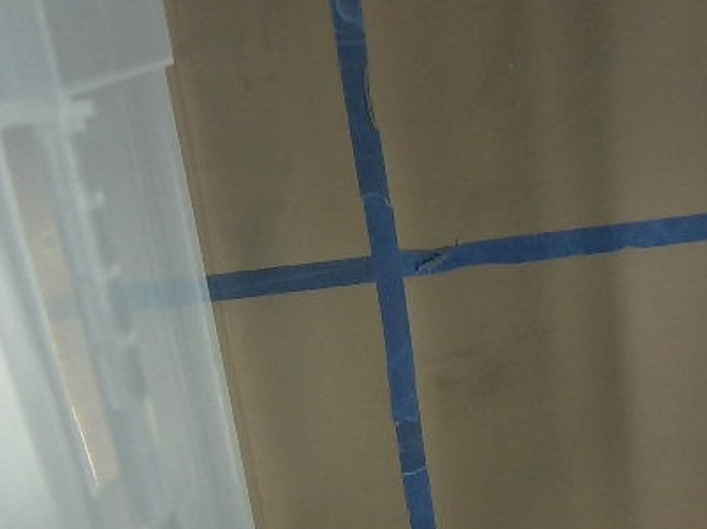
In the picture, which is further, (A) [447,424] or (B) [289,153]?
(A) [447,424]

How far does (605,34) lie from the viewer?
264mm

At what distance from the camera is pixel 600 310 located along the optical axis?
289mm

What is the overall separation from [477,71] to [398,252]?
0.222ft

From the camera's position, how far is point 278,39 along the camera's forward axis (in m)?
0.27

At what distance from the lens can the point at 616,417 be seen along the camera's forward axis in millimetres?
300

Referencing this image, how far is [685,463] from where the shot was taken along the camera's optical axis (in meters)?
0.30

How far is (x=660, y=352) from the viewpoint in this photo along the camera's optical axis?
0.958 ft

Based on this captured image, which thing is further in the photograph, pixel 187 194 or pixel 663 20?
pixel 187 194

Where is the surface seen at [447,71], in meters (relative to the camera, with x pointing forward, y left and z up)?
(0.272, -0.031, 0.064)

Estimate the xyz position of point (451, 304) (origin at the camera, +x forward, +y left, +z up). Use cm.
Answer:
(29.4, -3.5, -1.5)

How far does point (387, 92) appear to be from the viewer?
0.902 feet

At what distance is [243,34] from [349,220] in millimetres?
70

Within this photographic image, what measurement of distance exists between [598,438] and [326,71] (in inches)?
6.66

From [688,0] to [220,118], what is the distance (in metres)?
0.16

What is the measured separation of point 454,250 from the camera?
28.8 centimetres

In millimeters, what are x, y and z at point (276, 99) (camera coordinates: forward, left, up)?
(279, 25, 55)

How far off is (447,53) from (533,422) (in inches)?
5.49

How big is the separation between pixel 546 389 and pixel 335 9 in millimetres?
154

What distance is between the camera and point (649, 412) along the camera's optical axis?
0.980ft

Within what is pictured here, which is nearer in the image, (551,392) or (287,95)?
(287,95)
